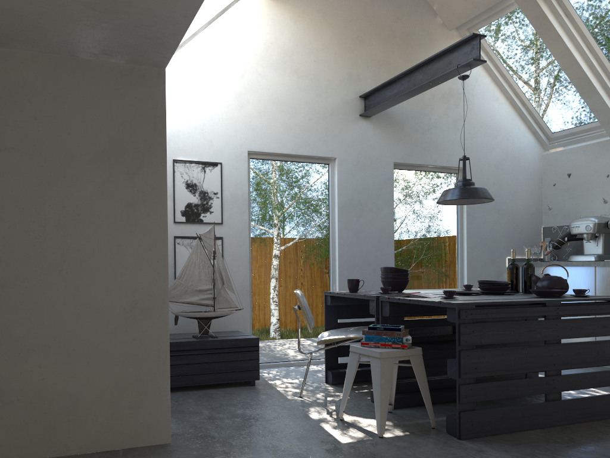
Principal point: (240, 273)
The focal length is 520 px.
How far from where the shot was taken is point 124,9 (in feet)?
7.43

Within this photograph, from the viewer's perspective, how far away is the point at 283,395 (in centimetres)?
408

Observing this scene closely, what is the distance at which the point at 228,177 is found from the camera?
497 cm

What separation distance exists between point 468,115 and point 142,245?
468 centimetres

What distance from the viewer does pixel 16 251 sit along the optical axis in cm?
269

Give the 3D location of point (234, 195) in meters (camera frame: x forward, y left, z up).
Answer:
(4.99, 0.05, 0.75)

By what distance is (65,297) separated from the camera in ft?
9.11

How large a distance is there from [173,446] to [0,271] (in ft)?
4.32

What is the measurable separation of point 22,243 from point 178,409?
1626 millimetres

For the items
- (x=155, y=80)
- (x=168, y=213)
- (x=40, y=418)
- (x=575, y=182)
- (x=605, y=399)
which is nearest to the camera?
(x=40, y=418)

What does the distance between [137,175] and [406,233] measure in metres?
3.74

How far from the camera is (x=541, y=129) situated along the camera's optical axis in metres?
6.23

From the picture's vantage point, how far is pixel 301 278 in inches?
210

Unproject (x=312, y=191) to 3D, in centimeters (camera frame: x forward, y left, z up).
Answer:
(538, -75, 84)

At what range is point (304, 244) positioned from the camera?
535 centimetres

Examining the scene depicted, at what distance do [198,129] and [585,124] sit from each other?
4372 mm

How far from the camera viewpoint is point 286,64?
17.0 feet

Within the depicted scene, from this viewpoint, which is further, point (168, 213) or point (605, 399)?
point (168, 213)

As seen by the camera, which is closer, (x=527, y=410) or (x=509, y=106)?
(x=527, y=410)

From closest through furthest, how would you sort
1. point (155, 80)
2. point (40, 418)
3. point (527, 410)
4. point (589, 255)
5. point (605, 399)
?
point (40, 418) → point (155, 80) → point (527, 410) → point (605, 399) → point (589, 255)

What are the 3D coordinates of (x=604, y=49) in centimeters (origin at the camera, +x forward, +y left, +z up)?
(506, -355, 217)

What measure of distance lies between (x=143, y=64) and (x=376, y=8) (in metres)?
3.69

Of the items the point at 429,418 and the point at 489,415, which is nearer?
the point at 489,415
